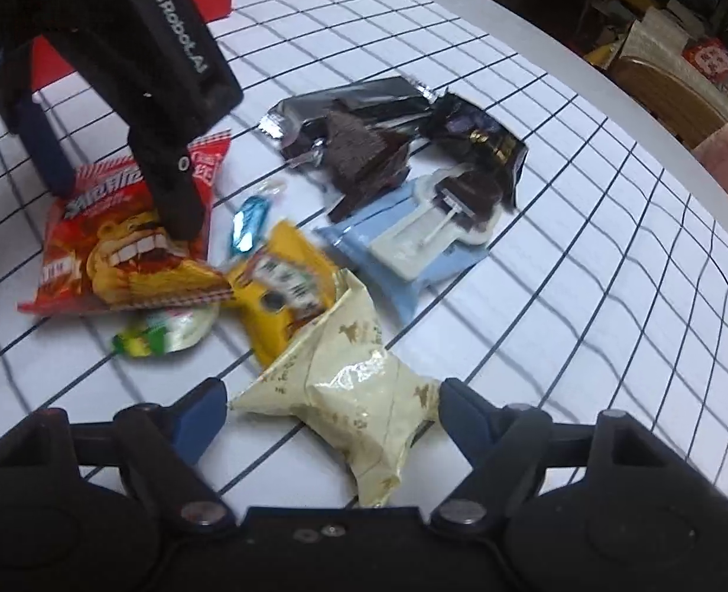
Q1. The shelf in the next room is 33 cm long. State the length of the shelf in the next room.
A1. The shelf in the next room is 33 cm long.

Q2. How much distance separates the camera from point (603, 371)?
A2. 22.5 centimeters

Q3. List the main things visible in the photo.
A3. Several wrapped snacks and candies in various colours, along with black robotic gripper parts, are in view.

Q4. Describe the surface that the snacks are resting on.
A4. They are on a white surface with a grid of dark lines.

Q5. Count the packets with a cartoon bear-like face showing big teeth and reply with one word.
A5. One

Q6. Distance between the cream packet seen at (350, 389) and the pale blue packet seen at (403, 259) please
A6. 7.7 centimeters

